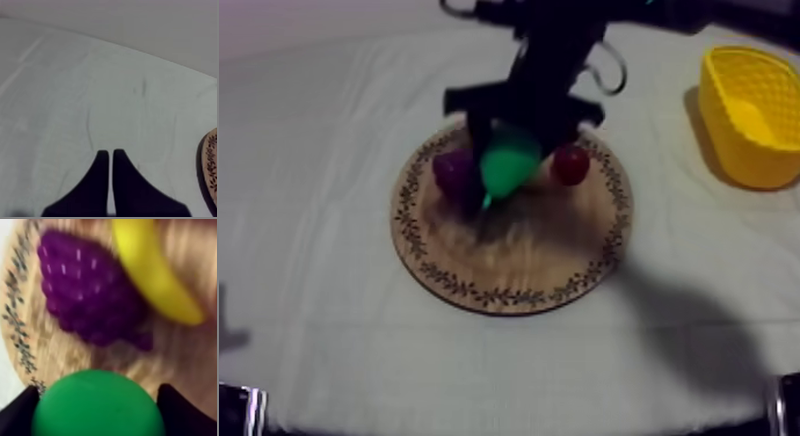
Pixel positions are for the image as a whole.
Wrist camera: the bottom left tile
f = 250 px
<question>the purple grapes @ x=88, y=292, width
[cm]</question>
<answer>6.4 centimeters</answer>
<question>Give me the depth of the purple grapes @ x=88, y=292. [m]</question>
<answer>0.180 meters</answer>
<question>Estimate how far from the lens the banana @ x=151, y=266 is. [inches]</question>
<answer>6.7 inches</answer>
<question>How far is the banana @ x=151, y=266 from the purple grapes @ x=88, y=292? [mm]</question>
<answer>50 millimeters</answer>
